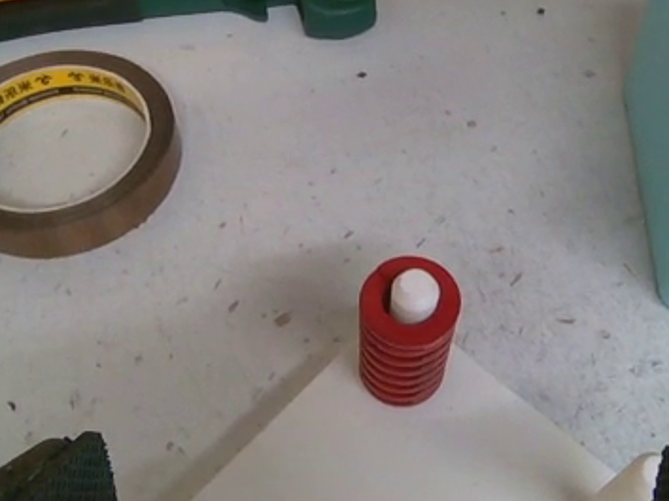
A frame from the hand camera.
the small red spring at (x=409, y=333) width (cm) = 2.8
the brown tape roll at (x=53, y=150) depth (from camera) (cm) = 32.4
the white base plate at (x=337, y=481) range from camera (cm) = 24.5
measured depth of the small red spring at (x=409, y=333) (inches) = 8.4
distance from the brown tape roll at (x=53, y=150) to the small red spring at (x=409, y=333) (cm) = 19.9
